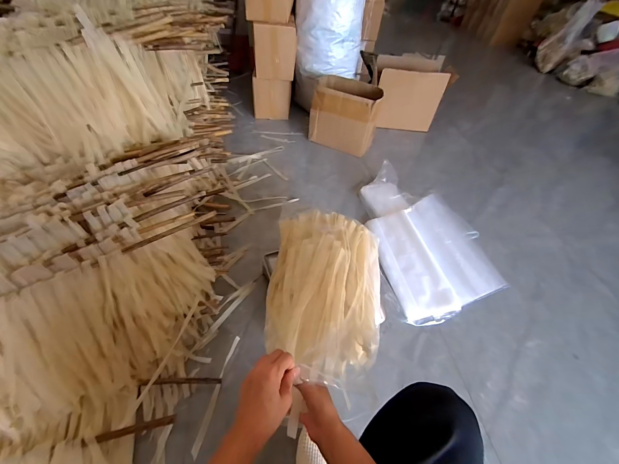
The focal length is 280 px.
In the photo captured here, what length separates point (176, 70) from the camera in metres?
1.063

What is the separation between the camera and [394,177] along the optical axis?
135.5cm

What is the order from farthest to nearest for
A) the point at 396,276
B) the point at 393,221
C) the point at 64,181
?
the point at 393,221 → the point at 396,276 → the point at 64,181

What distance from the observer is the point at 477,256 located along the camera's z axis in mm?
1028

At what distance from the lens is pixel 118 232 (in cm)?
70.1

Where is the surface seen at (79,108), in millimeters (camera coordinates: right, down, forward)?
(-685, -368, 818)

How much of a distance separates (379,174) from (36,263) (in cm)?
129.2

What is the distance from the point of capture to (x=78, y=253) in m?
0.675

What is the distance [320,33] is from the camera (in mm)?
1538

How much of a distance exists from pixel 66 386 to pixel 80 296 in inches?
8.09

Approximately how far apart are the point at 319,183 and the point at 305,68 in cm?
77.2

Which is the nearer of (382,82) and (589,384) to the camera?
(589,384)

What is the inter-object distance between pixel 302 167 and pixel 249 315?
88.5 centimetres

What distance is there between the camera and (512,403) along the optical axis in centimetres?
79.4

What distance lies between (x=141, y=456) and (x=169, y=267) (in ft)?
1.465

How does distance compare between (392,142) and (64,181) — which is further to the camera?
(392,142)

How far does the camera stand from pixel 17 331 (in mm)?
626

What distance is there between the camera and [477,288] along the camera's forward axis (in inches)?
39.79

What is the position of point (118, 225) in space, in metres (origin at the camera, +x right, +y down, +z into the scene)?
(-0.491, -0.017, 0.706)

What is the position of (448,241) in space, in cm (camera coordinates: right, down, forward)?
(55.7, 3.9, 110.4)

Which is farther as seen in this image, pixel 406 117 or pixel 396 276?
pixel 406 117

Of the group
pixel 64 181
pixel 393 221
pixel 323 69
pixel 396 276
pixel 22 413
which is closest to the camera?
pixel 22 413

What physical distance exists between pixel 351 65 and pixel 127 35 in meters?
1.192
